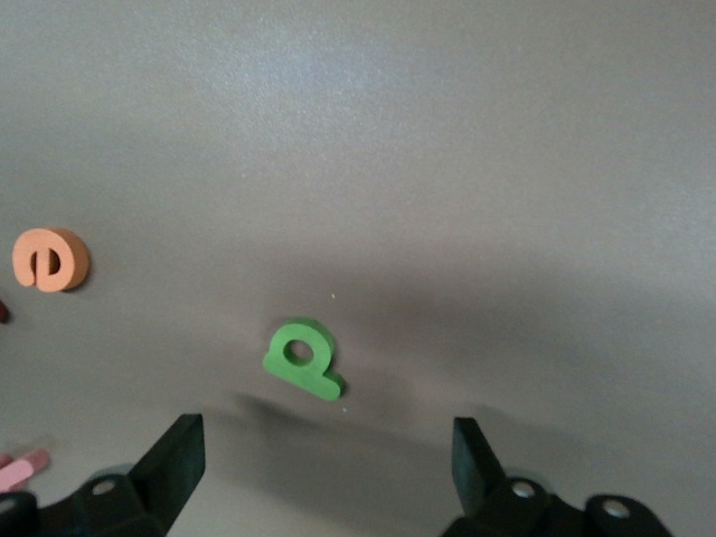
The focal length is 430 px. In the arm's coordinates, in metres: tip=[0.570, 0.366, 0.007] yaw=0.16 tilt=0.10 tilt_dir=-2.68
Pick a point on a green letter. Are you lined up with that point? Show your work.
Green letter: at (303, 358)
Where the gripper would land: (336, 412)
Error right in the image ~ -0.012 m
Error up in the image ~ 0.023 m
Image right, in the arm's axes = (cos(yaw), sin(yaw)) = (cos(0.16), sin(0.16)) = (0.987, 0.159)
Image up, in the arm's axes = (-sin(yaw), cos(yaw)) = (-0.159, 0.987)
Move = error right * image right + error up * image up = -0.012 * (0.987, 0.159) + 0.023 * (-0.159, 0.987) = (-0.016, 0.021) m
New position = tip + move = (0.570, 0.366) + (-0.016, 0.021) = (0.554, 0.387) m
Length of the move = sqrt((-0.016)**2 + 0.021**2) = 0.026 m
Lined up (within 0.02 m)? 0.026 >= 0.02, so no
